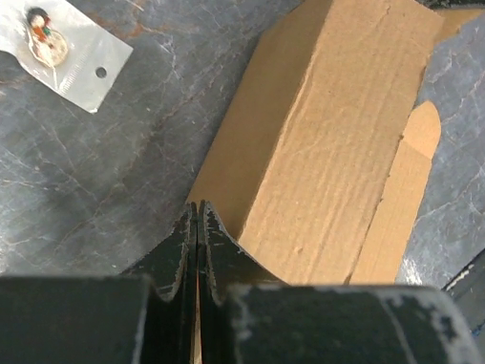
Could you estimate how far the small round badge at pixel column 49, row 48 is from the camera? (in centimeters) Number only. 19.0
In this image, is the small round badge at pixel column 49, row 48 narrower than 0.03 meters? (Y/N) Y.
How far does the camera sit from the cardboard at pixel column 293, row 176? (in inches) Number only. 5.8
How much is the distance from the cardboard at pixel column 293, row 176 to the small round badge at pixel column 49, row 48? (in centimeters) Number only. 13.8
